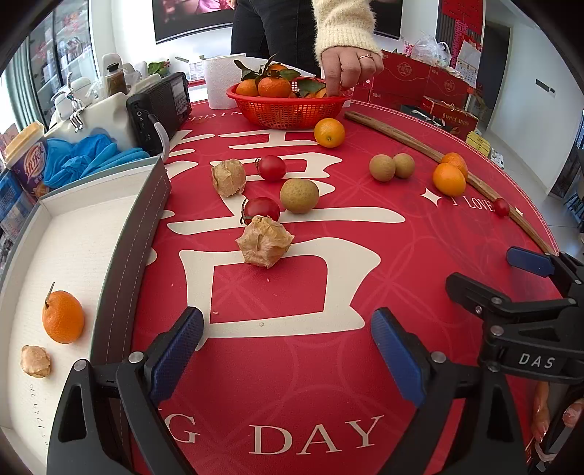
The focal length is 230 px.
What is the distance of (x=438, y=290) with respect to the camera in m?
0.123

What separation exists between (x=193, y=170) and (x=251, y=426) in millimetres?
216

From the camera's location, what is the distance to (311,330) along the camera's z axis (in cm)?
11.2

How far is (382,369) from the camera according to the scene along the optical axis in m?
0.097

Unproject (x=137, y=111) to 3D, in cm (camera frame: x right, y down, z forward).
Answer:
(-16.8, -15.6, 17.5)

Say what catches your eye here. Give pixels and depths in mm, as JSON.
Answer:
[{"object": "husked fruit", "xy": [265, 241], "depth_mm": 116}]

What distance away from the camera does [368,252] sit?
0.465 ft

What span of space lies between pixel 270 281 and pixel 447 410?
11.0 cm

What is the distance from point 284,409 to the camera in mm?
87

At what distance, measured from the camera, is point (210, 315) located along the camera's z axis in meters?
0.116

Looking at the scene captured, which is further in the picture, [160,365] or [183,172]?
[183,172]

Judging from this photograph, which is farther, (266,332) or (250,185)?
(250,185)

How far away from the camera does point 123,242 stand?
105 mm

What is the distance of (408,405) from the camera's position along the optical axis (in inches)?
3.28

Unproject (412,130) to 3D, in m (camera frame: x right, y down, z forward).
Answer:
(0.205, -0.195, 0.286)

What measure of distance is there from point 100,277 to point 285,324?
13.9 cm

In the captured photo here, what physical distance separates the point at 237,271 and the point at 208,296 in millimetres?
24

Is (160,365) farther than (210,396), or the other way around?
(210,396)
